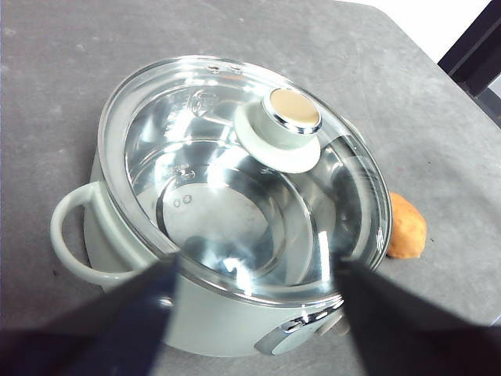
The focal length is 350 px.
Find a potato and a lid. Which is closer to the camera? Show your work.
Potato: pixel (408, 240), depth ≈ 45.3 cm
Lid: pixel (232, 168), depth ≈ 38.5 cm
Depths: 38.5 < 45.3
Closer: lid
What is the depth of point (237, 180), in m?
0.39
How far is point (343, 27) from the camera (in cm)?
85.8
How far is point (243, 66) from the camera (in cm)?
34.8
